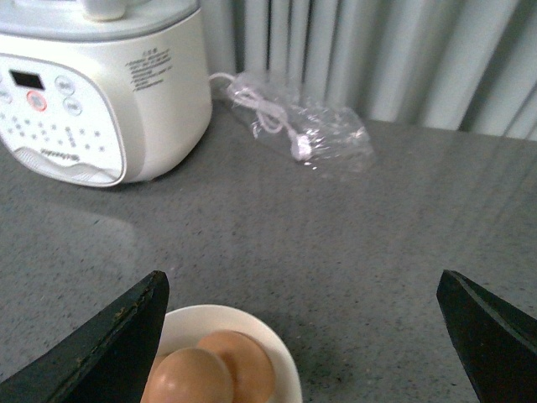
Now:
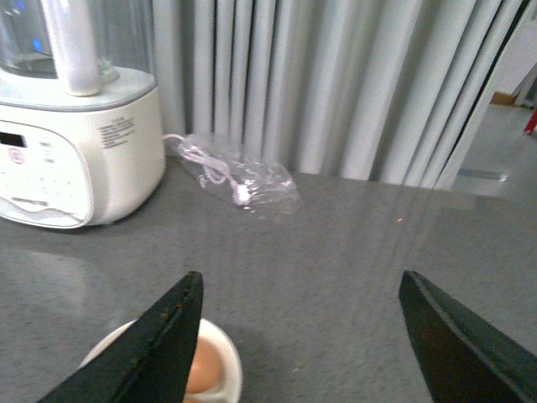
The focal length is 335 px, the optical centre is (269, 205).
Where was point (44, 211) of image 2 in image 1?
[76, 167]
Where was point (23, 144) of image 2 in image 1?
[42, 86]
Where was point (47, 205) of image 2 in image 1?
[78, 159]
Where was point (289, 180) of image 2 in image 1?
[361, 130]
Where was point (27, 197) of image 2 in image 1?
[56, 150]
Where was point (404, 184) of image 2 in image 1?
[506, 135]
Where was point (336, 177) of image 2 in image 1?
[417, 126]
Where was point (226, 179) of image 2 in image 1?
[284, 128]
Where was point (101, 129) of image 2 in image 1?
[130, 65]
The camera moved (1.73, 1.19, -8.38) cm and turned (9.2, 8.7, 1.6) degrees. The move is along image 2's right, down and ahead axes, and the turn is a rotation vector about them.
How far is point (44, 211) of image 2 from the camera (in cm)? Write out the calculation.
Same point in image 1: (76, 167)
Lens distortion: small
Corrected for the turn = (76, 167) rotated by (-9.2, -8.7, -1.6) degrees = (2, 227)
Shift in x = 2 − 44 = -42 px
Pixels from centre = 2 − 269 = -267 px
Depth = (focal length × move right − pixels from centre × move ahead) ÷ shift = (335 × 1.73 − (-267) × (-8.38)) ÷ (-42) = (579.55 − 2237.46) ÷ (-42) = -1657.91 ÷ (-42) = 39.5 cm
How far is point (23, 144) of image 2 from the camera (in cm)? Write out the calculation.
Same point in image 1: (42, 86)
Lens distortion: small
Corrected for the turn = (42, 86) rotated by (-9.2, -8.7, -1.6) degrees = (-31, 141)
Shift in x = -31 − 23 = -54 px
Pixels from centre = -31 − 269 = -300 px
Depth = (focal length × move right − pixels from centre × move ahead) ÷ shift = (335 × 1.73 − (-300) × (-8.38)) ÷ (-54) = (579.55 − 2514) ÷ (-54) = -1934.45 ÷ (-54) = 35.8 cm
